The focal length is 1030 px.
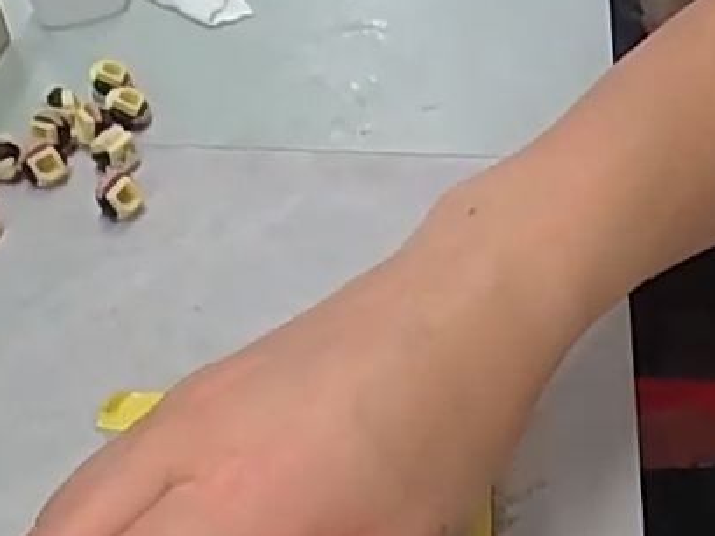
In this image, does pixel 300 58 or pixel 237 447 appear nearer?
pixel 237 447

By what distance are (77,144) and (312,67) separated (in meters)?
0.108

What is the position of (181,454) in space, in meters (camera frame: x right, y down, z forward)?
(-0.037, 0.039, 0.217)

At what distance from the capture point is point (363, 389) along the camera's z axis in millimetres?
217

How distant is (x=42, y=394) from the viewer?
326 millimetres

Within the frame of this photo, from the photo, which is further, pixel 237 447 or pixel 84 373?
pixel 84 373

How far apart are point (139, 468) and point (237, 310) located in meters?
0.132

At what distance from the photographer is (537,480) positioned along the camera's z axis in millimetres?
292

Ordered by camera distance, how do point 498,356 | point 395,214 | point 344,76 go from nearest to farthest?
point 498,356, point 395,214, point 344,76

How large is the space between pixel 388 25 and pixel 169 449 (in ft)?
1.018

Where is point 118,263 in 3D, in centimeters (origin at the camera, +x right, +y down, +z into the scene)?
(-8.4, -0.1, 37.3)

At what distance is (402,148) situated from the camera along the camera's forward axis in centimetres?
41.3

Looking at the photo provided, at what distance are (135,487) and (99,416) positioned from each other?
10.7 cm

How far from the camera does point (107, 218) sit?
1.276 feet

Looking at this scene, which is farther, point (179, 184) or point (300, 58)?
point (300, 58)

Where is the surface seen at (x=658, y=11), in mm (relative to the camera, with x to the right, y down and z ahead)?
(219, -187, 752)

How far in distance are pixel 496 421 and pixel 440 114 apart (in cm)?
21.1

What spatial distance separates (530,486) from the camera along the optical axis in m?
0.291

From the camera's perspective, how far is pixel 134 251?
1.240 feet

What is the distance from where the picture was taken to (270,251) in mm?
369

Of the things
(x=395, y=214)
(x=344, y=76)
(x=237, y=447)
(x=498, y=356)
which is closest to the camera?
(x=237, y=447)

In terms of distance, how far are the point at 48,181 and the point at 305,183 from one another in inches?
3.88

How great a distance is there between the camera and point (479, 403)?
23.5 centimetres
